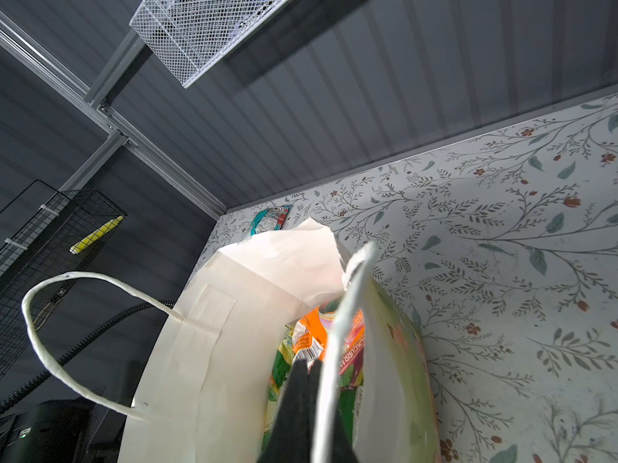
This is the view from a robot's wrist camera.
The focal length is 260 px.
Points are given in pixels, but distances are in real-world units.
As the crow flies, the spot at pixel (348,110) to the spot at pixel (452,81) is 19.5 centimetres.
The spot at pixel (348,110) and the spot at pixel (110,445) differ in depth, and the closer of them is the spot at pixel (110,445).
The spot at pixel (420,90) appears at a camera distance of 48.1 centimetres.
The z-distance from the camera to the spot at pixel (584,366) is 25.7 centimetres.
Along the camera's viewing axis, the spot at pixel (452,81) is 45.7 centimetres out.
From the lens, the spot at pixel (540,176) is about 37.5 centimetres away.
